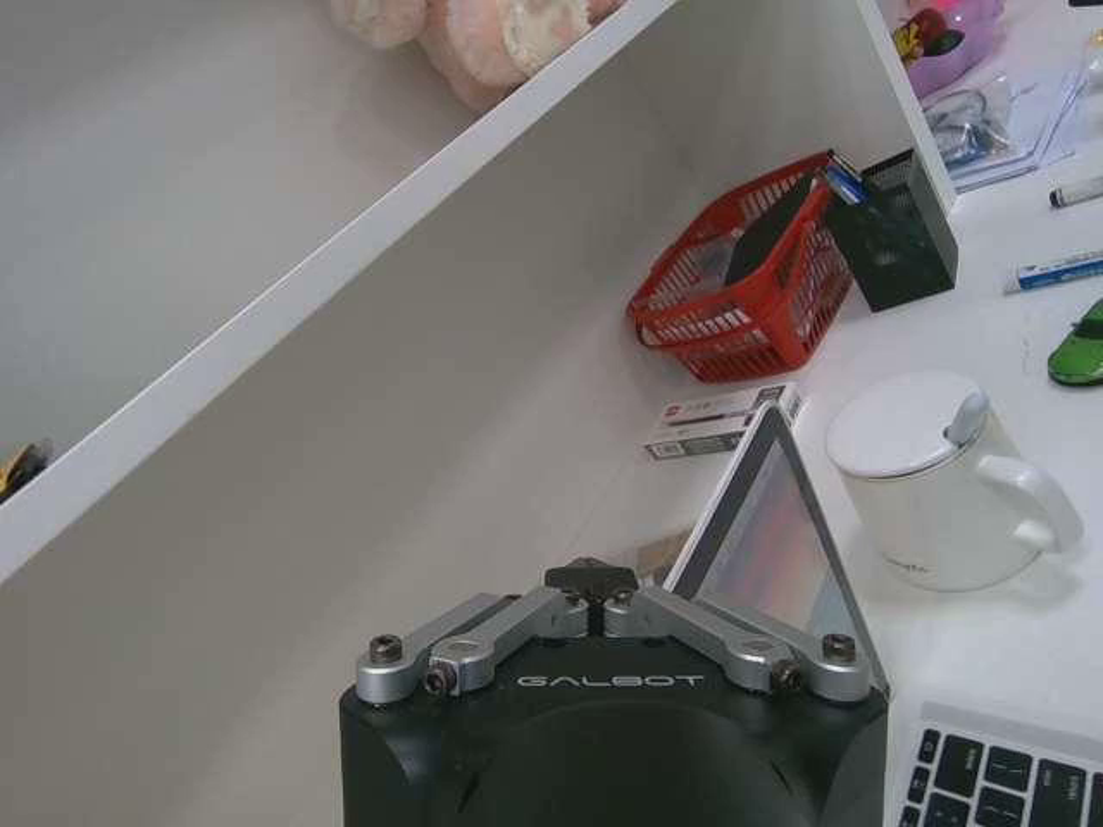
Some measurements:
- Find the real distance, not the image one, between the tiny green toy car at (x=1078, y=360) and the white mug at (x=955, y=509).
A: 0.183 m
B: 0.109 m
C: 0.065 m
D: 0.308 m
- A
- The white mug, length end to end?
A: 0.415 m
B: 0.065 m
C: 0.120 m
D: 0.223 m
- C
- From where this photo was taken, how far away is the tiny green toy car?
A: 0.425 m
B: 0.254 m
C: 0.151 m
D: 0.090 m
- A
